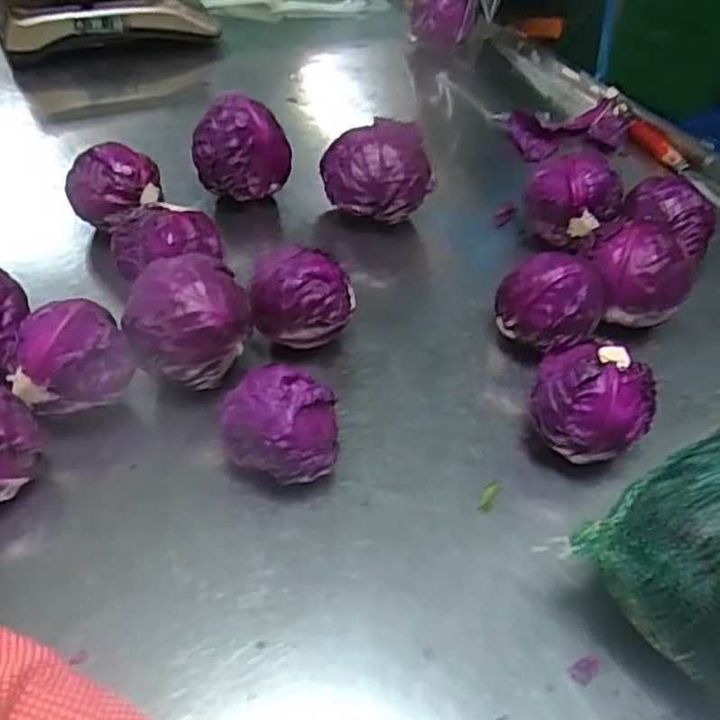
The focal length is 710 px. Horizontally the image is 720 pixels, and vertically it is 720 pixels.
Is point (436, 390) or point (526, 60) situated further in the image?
point (526, 60)

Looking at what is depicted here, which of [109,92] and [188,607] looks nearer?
[188,607]

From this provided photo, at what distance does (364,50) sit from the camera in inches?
50.16

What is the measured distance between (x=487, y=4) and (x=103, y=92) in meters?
0.655

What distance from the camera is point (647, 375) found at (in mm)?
618

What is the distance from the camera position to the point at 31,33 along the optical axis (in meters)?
1.093

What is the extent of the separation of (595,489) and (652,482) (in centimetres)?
12.8

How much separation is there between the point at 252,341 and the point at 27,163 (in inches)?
22.12

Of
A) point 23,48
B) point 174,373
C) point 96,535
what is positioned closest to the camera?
point 96,535

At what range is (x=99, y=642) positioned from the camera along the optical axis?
510 mm

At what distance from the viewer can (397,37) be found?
1.293m

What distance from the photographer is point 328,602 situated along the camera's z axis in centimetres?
54.3

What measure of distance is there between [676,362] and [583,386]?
22.1 cm

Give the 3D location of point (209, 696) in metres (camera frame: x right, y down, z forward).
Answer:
(-0.104, 0.233, 0.492)

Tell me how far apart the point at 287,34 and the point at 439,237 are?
64.6cm

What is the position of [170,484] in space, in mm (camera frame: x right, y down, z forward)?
(-166, 109, 622)

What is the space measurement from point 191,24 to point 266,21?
0.211m

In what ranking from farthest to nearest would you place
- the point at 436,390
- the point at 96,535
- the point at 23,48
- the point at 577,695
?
the point at 23,48 → the point at 436,390 → the point at 96,535 → the point at 577,695

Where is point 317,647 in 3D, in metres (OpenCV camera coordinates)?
(-0.031, 0.209, 0.517)

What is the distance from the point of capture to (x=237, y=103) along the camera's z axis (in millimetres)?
814

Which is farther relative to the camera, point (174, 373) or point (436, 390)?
point (436, 390)

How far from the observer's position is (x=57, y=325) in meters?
0.614

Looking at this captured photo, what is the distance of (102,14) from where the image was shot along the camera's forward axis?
1100mm
